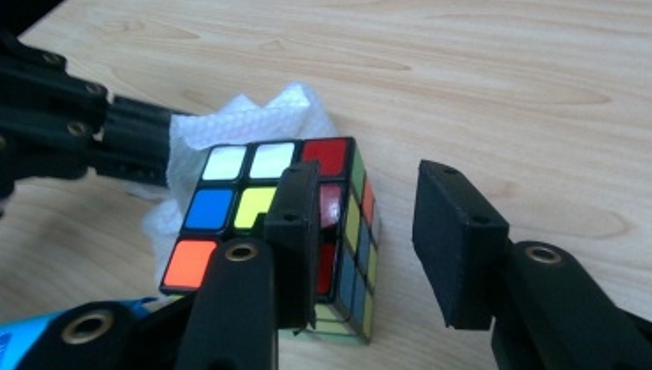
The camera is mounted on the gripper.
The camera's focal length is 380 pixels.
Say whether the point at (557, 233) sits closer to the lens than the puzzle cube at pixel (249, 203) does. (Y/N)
N
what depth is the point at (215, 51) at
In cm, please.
28.3 centimetres.
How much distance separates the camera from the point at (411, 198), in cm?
The depth is 17.4 centimetres.
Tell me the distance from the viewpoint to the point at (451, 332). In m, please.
0.140 metres or so.
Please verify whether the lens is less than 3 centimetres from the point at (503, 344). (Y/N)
N
